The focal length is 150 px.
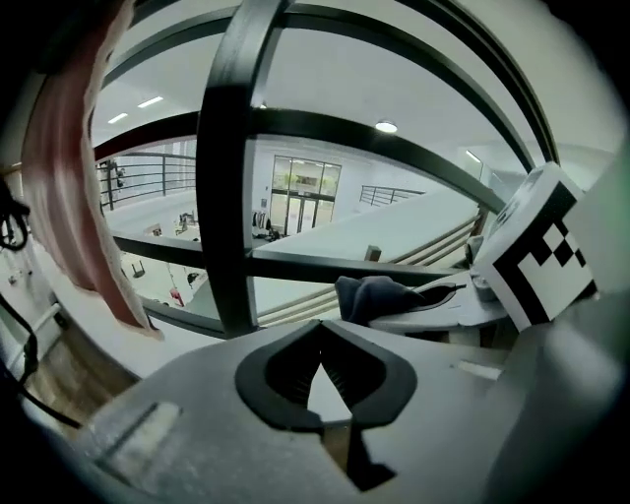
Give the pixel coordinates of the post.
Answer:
(224, 197)

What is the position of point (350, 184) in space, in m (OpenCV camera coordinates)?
(1.710, -3.418, 7.317)

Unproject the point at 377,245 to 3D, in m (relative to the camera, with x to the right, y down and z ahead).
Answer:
(0.761, -0.057, 1.837)

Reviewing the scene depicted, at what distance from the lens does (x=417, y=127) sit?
277.4 centimetres

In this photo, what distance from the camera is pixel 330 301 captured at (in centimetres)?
210.3

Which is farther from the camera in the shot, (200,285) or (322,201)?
(322,201)

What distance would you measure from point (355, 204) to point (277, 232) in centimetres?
460.6

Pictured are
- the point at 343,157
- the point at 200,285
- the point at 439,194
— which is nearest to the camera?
the point at 439,194

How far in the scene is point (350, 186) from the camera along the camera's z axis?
735.3cm

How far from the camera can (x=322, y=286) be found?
2.02 metres

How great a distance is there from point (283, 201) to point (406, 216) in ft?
22.61

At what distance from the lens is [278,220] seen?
26.216 ft

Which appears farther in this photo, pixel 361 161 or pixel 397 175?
pixel 361 161

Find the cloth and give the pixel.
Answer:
[375,296]

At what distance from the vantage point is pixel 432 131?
242.8cm

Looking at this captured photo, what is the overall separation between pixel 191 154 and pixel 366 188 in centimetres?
728.7

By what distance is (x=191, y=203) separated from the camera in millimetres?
2859

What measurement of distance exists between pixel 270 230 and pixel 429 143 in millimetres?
7591

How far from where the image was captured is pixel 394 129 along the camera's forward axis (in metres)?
2.61
